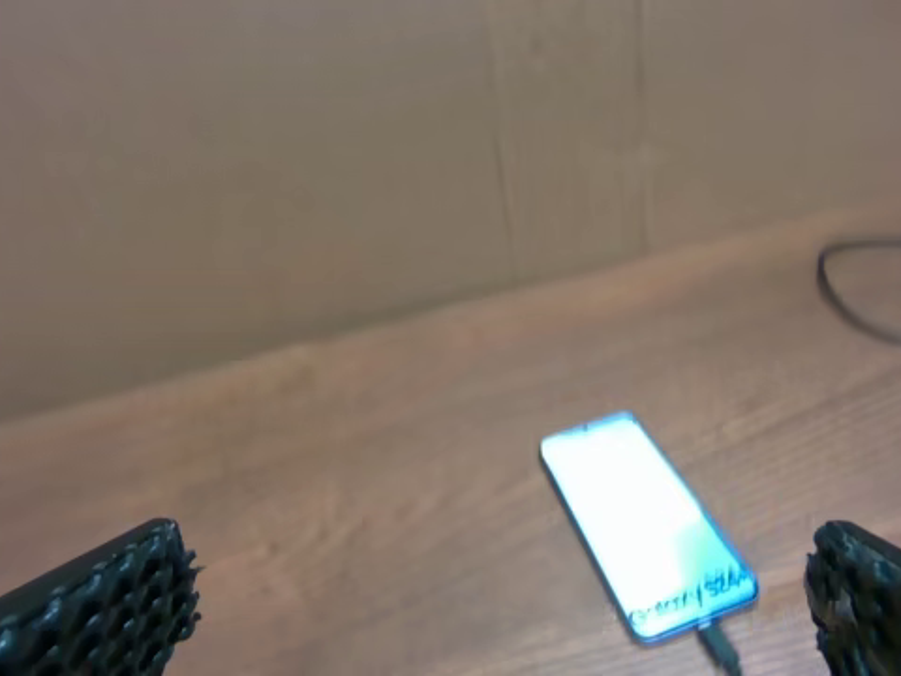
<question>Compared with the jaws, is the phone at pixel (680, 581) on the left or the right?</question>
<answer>Right, I think.</answer>
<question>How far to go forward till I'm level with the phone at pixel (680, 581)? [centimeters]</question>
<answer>17.7cm forward.</answer>
